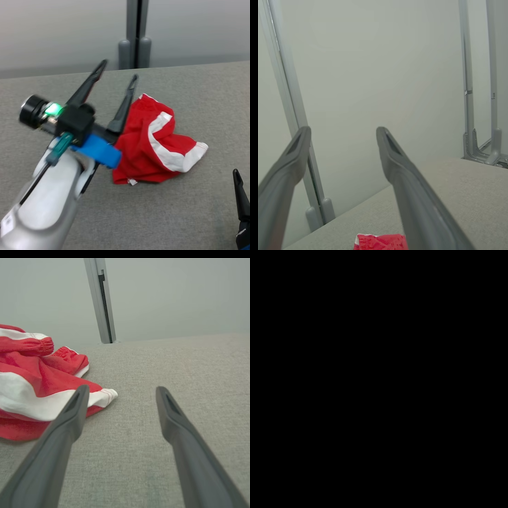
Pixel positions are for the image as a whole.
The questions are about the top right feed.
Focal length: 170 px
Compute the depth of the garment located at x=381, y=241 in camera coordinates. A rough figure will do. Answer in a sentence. I'd say 0.29 m.
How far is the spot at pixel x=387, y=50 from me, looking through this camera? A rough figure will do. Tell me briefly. About 0.72 m.
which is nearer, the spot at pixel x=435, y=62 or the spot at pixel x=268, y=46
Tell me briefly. Looks like the spot at pixel x=268, y=46.
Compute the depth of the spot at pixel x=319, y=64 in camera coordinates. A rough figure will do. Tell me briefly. Maybe 0.55 m.
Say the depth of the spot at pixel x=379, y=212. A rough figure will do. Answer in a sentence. I'd estimate 0.40 m.
